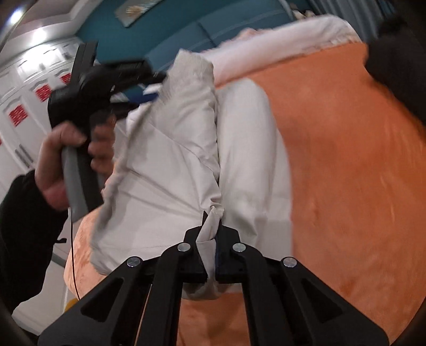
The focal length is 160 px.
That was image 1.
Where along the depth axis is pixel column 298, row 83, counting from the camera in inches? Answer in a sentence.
The z-distance from the camera to pixel column 298, row 83 is 15.9 inches.
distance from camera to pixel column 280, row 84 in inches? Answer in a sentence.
The distance from the camera to pixel column 280, row 84 is 18.1 inches.
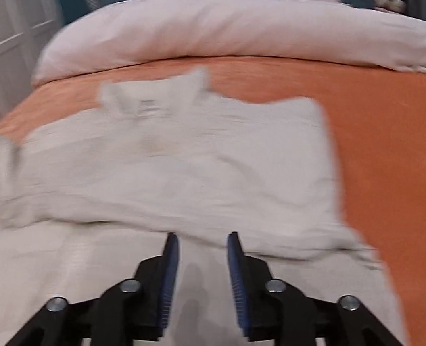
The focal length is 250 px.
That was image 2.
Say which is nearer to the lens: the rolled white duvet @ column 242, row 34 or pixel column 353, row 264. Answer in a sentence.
In this photo, of the rolled white duvet @ column 242, row 34 and pixel column 353, row 264, the one closer to the camera is pixel column 353, row 264.
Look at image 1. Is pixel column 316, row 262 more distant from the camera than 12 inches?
No
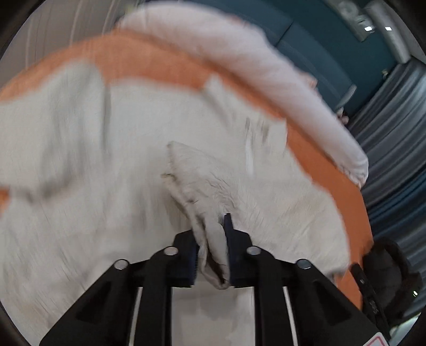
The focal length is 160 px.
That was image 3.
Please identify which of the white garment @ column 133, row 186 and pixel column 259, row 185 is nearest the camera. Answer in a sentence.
The nearer to the camera, of the white garment @ column 133, row 186 and pixel column 259, row 185, is the white garment @ column 133, row 186.
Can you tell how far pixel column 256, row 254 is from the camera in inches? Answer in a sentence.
The distance between the lens and pixel column 256, row 254 is 2.9 inches.
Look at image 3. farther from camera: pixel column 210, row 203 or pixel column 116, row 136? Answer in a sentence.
Of the pair pixel column 210, row 203 and pixel column 116, row 136, the one farther out is pixel column 116, row 136.
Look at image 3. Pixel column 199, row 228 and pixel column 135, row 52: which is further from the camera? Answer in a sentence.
Out of pixel column 199, row 228 and pixel column 135, row 52, the one further from the camera is pixel column 135, row 52.
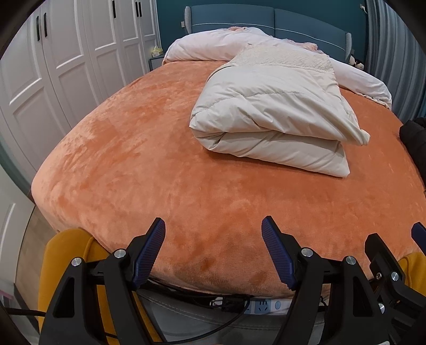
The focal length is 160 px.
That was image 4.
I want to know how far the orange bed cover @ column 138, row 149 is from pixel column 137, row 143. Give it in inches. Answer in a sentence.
Measured point to point, the orange bed cover @ column 138, row 149 and pixel column 137, row 143 are 0.8 inches apart.
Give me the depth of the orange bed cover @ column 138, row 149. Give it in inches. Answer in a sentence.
The orange bed cover @ column 138, row 149 appears at a camera distance of 10.9 inches.
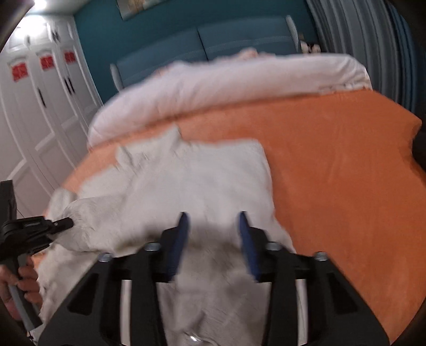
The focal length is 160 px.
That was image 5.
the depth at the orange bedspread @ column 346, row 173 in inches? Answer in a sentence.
In this image, the depth of the orange bedspread @ column 346, row 173 is roughly 8.6 inches.
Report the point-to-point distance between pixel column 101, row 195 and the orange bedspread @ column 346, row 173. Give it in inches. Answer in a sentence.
Measured point to point, pixel column 101, row 195 and the orange bedspread @ column 346, row 173 are 21.5 inches apart.
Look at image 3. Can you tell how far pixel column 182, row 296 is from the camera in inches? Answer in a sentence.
From the lens, pixel column 182, row 296 is about 4.7 inches away.
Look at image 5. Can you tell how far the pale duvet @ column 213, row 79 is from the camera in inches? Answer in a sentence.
By my estimate, the pale duvet @ column 213, row 79 is 23.9 inches from the camera.
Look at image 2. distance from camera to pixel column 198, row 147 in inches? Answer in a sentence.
Pixel column 198, row 147 lies at roughly 10.7 inches from the camera.
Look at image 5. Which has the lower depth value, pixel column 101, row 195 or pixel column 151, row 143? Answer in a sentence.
Between pixel column 151, row 143 and pixel column 101, row 195, the nearer to the camera turns out to be pixel column 101, row 195.
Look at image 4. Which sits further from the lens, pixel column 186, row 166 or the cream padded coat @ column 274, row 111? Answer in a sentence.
Of the two, the cream padded coat @ column 274, row 111 and pixel column 186, row 166, the farther is pixel column 186, row 166.
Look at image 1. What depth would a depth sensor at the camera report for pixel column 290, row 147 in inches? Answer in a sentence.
The range from the camera to pixel column 290, row 147 is 10.3 inches.
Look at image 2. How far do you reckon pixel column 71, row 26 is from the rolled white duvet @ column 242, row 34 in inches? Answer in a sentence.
The estimated distance from the rolled white duvet @ column 242, row 34 to pixel column 71, row 26 is 27.0 inches.
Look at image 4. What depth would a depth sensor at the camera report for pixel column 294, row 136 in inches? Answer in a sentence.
By my estimate, pixel column 294, row 136 is 8.0 inches from the camera.
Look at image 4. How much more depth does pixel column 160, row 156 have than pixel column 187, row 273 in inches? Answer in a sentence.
The camera's distance to pixel column 160, row 156 is greater than its distance to pixel column 187, row 273 by 4.1 inches.
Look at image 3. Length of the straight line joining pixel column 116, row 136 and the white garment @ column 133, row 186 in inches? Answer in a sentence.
From pixel column 116, row 136 to the white garment @ column 133, row 186 it is 2.9 inches.
